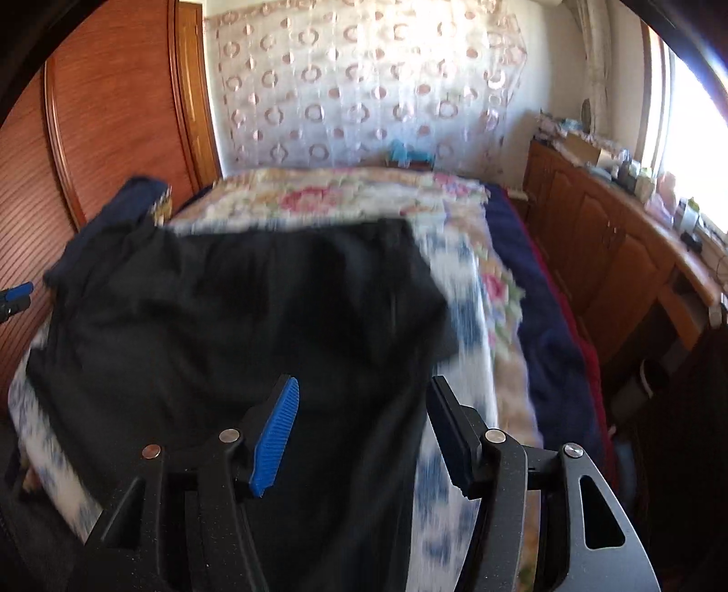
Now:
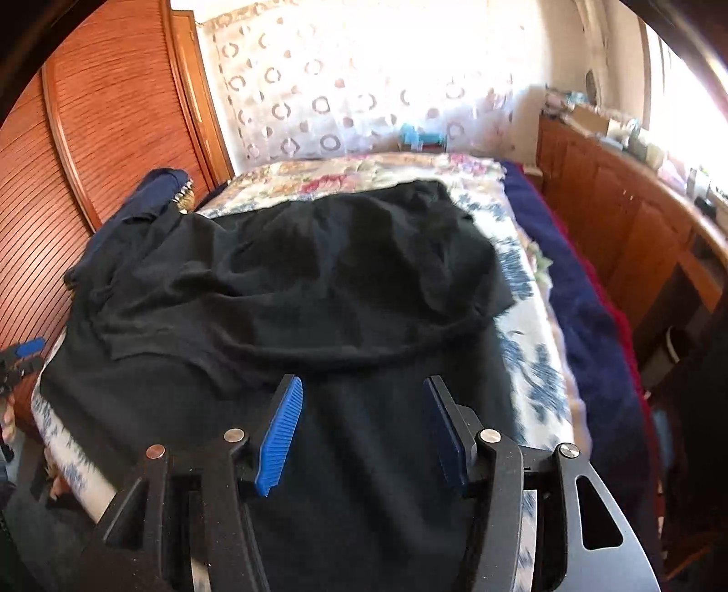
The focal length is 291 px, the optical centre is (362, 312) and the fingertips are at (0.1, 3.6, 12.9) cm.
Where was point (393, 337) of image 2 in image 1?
[334, 382]
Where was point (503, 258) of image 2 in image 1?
[455, 306]
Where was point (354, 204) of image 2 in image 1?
[312, 244]
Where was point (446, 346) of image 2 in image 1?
[382, 396]
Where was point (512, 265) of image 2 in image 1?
[463, 312]
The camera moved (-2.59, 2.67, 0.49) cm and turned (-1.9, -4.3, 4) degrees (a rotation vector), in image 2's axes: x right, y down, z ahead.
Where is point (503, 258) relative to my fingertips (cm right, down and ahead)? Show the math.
Match in image 1: (455, 306)
Lens distortion: too large to triangulate
Estimated depth ≈ 24.5 cm
Right of the camera ≈ 13.2 cm
Down from the camera ≈ -5.0 cm
From the fingertips = (right, down, depth) - fingertips = (13.2, -5.0, 24.5) - (0.1, 3.6, 12.9) = (13.1, -8.6, 11.6) cm
Between the fingers? no
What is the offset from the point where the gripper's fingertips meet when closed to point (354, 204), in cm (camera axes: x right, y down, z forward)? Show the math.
Match in image 1: (312, 244)
Lens distortion: too large to triangulate
Estimated depth ≈ 24.9 cm
Right of the camera ≈ -0.7 cm
Down from the camera ≈ -9.7 cm
From the fingertips = (right, down, depth) - fingertips = (-0.7, -9.7, 24.9) - (0.1, 3.6, 12.9) = (-0.8, -13.3, 12.0) cm
Between the fingers? no
